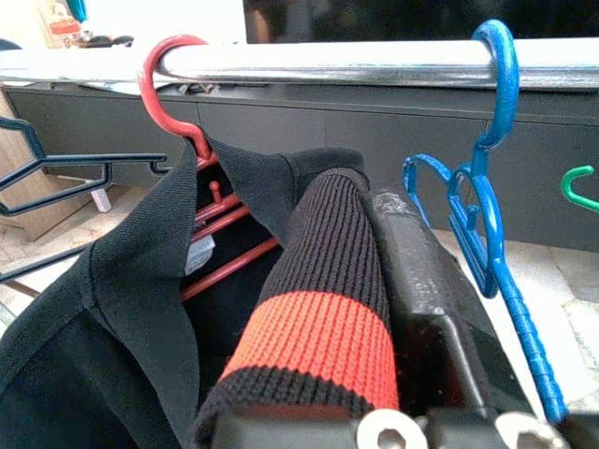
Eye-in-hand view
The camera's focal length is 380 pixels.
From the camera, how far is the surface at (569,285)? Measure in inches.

42.4 inches

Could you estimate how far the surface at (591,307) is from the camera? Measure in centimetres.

102.3 centimetres

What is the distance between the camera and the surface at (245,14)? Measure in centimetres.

107.9 centimetres

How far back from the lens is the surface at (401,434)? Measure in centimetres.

6.3 centimetres

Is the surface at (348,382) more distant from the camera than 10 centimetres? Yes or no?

no

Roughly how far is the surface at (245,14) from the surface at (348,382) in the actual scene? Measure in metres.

1.202 metres

